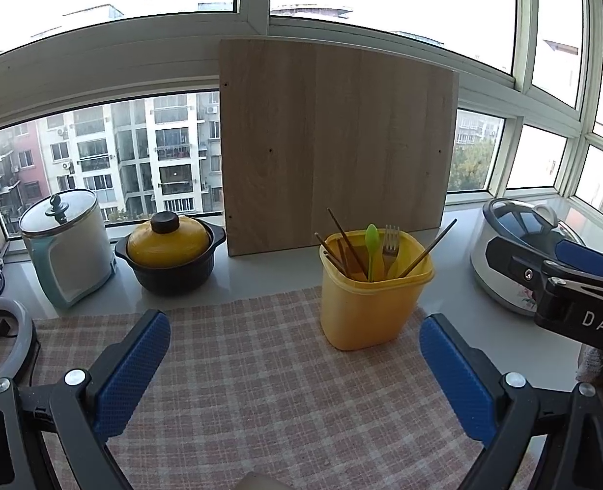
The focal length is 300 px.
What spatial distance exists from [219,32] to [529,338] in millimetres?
794

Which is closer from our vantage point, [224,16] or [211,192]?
[224,16]

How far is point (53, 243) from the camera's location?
35.5 cm

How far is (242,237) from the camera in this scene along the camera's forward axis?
0.586m

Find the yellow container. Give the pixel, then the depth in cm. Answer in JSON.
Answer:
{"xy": [371, 311], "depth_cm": 36.6}

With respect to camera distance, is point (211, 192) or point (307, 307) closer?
point (307, 307)

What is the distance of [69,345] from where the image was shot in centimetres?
35.3

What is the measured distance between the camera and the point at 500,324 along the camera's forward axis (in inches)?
18.30

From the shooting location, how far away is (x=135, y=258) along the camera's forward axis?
1.435ft

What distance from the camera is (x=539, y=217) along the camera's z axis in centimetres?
47.3

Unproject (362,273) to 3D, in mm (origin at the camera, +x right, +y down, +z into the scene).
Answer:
(94, 45, 458)

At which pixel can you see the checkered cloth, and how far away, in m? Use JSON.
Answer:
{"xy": [271, 410], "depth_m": 0.335}

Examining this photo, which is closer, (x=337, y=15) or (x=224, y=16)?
(x=224, y=16)

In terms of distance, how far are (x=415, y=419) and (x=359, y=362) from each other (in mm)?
118

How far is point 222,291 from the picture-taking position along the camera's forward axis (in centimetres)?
51.1

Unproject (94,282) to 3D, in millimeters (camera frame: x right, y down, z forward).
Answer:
(-373, 73, 452)

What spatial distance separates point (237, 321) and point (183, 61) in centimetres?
45.1

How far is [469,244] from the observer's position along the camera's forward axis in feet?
2.302

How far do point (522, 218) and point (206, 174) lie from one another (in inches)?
28.76
